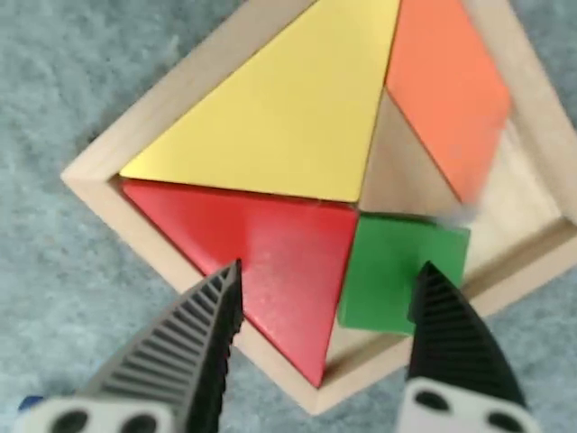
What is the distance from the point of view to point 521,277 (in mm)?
125

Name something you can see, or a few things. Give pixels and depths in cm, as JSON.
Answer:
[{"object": "yellow triangle", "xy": [280, 108], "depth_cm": 9.8}, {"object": "red triangle", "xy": [271, 257], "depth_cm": 11.9}, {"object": "green square", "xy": [392, 271], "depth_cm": 12.1}]

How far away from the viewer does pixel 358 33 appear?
3.53 inches

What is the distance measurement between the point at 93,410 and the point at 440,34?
103mm

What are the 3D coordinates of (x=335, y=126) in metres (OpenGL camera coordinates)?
(0.014, 0.023, -0.101)

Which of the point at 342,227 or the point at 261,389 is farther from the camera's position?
the point at 261,389

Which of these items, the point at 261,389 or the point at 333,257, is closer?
the point at 333,257

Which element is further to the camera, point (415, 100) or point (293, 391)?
point (293, 391)

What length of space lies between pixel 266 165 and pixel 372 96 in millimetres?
31

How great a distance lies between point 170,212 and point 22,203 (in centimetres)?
4.6

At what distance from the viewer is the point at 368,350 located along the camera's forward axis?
0.14 m

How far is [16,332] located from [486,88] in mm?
166

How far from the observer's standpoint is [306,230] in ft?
0.37

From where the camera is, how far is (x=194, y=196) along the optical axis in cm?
10.7

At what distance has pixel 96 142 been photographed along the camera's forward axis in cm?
10.1

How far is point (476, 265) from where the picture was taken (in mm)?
127

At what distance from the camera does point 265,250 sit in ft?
0.39

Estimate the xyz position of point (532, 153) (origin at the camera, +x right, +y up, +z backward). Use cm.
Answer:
(6.4, 1.7, -10.4)
